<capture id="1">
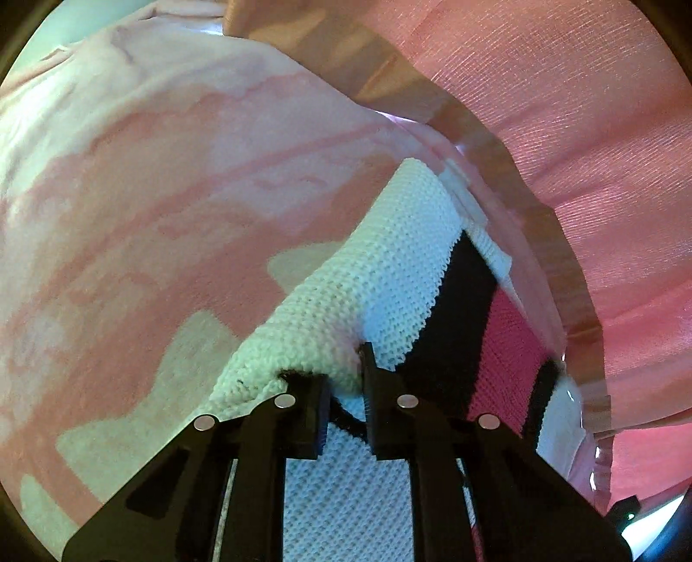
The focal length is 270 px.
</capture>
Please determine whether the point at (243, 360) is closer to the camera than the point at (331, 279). yes
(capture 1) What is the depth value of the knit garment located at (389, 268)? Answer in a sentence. Its depth is about 0.134 meters.
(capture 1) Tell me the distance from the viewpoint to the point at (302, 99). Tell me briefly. 0.182 meters, roughly.
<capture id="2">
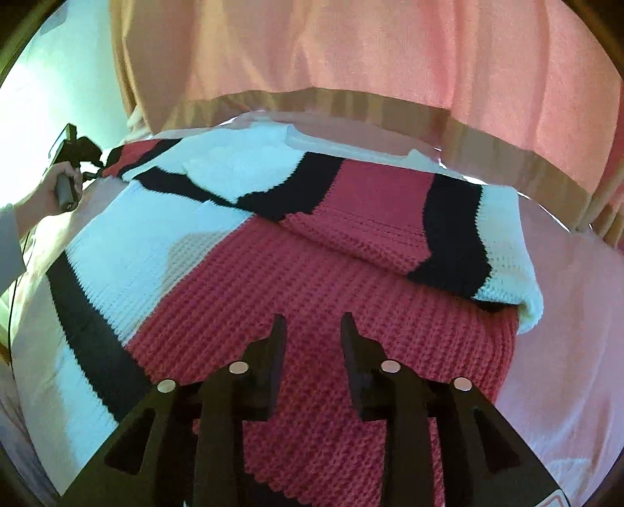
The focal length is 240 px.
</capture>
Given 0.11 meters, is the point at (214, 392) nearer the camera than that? yes
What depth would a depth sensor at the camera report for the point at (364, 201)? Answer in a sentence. It's roughly 0.206 meters from the lens.
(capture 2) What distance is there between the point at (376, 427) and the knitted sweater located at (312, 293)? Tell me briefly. Somewhere around 0.088 meters.
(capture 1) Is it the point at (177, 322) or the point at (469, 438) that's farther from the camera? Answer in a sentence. The point at (177, 322) lies farther out.
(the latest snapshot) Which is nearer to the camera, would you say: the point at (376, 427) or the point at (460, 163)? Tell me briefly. The point at (376, 427), it seems.
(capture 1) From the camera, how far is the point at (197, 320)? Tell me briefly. Somewhere near 0.104 meters.
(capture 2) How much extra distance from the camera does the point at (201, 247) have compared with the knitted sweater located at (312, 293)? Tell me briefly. Roughly 0.027 meters farther from the camera.
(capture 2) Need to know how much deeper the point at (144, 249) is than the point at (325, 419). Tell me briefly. 0.078 meters behind.
